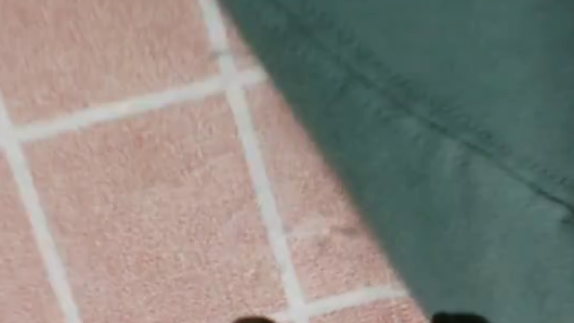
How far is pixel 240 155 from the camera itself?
186 millimetres

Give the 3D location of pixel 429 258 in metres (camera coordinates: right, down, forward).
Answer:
(0.028, 0.019, 0.195)

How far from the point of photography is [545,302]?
0.648ft

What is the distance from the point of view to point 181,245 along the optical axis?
0.622ft

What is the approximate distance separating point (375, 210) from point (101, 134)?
0.054 metres

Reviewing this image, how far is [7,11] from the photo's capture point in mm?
177

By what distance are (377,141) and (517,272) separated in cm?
3.9

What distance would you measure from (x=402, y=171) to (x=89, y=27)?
6.5 cm

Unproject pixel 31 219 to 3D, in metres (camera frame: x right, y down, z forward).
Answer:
(-0.047, 0.011, 0.186)

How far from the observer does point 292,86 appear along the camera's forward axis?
18.5 cm

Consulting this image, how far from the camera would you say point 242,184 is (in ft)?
0.616

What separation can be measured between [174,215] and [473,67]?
0.209ft

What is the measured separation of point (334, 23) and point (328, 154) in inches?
0.99

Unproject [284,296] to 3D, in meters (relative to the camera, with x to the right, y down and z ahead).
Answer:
(0.000, 0.027, 0.194)

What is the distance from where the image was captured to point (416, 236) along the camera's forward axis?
19.3 cm

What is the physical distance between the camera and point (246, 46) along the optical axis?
0.183 metres

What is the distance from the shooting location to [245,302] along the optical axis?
0.637 feet
